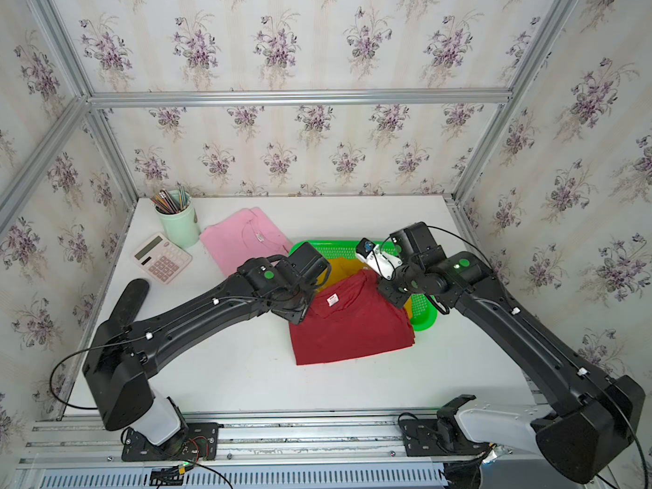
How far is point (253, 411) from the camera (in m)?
0.809
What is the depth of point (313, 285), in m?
0.695
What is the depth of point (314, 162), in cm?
117.2
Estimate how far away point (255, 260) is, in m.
0.557
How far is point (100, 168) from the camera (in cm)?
107.6
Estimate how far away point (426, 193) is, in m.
1.277
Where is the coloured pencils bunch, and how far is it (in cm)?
(164, 202), 102.5 cm
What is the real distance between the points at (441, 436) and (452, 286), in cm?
38.7
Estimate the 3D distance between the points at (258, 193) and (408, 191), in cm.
55.7
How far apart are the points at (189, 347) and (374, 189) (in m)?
0.966
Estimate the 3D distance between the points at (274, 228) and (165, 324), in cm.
71.5
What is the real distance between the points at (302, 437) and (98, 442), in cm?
45.4
